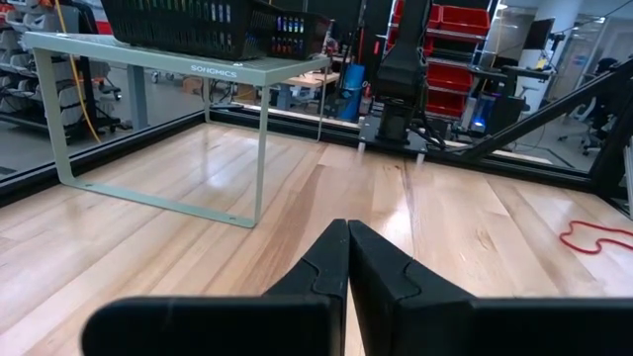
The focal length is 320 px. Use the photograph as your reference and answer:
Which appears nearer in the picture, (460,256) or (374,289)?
(374,289)

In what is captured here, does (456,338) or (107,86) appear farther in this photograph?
(107,86)

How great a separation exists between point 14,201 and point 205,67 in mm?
235

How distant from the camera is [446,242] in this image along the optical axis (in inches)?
13.59

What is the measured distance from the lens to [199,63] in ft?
0.874

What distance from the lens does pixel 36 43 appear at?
0.288 m

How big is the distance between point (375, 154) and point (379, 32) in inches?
133.18

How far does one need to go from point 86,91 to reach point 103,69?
27.3 cm

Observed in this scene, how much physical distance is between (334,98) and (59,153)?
115.24 inches

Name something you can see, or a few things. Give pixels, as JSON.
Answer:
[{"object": "pale green metal stand", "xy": [188, 73]}]

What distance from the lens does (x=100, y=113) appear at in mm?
2596

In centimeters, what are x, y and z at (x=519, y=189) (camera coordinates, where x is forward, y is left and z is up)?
(52.2, -32.9, -1.4)

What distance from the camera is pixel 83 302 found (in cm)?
21.6

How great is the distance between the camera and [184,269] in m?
0.258

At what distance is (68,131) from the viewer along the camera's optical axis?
232.5 centimetres

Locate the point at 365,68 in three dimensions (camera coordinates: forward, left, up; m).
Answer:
(3.595, -0.520, 1.260)

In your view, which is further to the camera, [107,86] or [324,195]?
[107,86]

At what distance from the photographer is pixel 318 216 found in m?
0.362
